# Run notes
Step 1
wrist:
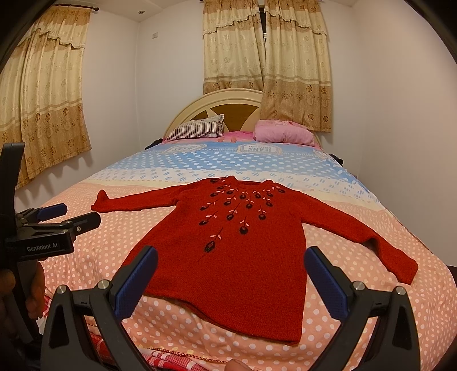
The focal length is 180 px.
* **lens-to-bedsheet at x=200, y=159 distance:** 0.94 metres
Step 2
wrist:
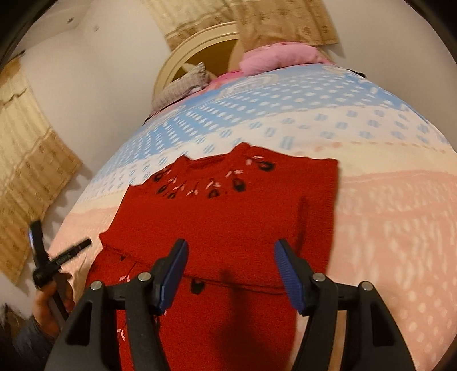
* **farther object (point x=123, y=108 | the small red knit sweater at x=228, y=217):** point x=123, y=108
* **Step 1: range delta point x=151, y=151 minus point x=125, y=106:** -0.54 metres
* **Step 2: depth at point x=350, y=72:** 0.50 metres
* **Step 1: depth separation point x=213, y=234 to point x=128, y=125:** 1.58 metres
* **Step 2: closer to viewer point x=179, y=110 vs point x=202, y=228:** point x=202, y=228
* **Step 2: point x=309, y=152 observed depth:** 0.24 metres
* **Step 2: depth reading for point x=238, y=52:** 1.12 metres
